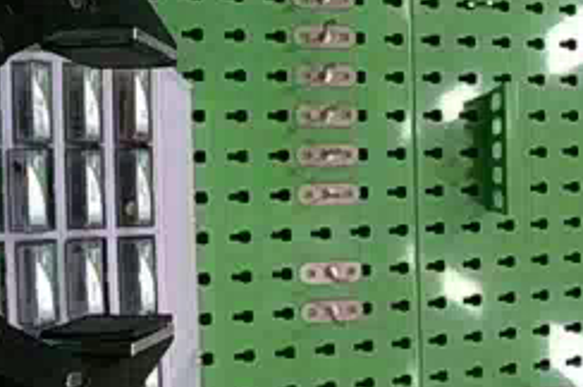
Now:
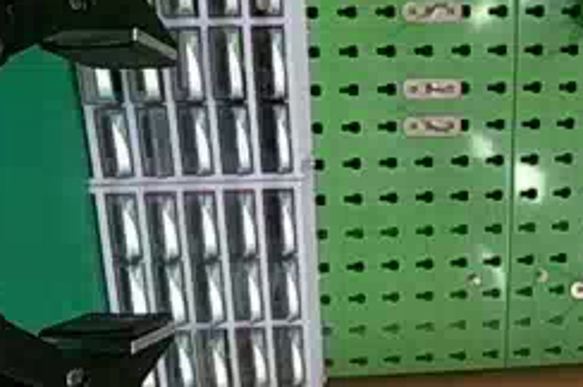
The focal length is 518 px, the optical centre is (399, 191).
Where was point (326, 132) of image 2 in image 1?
[215, 323]
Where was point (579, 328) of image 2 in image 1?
out of view
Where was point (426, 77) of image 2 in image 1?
[324, 260]
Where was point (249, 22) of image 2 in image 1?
[115, 233]
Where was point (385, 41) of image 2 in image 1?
[280, 226]
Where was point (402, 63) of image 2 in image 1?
[298, 246]
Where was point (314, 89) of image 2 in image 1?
[202, 278]
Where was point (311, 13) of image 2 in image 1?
[199, 198]
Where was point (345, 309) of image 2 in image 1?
out of view
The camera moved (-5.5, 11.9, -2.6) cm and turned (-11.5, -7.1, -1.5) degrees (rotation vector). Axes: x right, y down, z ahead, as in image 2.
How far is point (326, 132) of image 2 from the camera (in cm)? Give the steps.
Match in image 1: (215, 323)
Lens distortion: small
With the camera's turn undone = (215, 323) rotated by (11.5, 7.1, 1.5) degrees = (287, 210)
Parallax in y = 210 - 132 = 78 px
Pixels from centre = 210 - 191 = 19 px
Depth = (focal length * move down - pixels from centre * move ahead) / parallax = (518 * 11.9 - 19 * (-2.6)) / 78 = (6164.2 - (-49.4)) / 78 = 6213.6 / 78 = 79.7 cm
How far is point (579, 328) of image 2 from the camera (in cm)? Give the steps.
Match in image 1: out of view, so can't triangulate
Depth by eye ≈ 88.9 cm
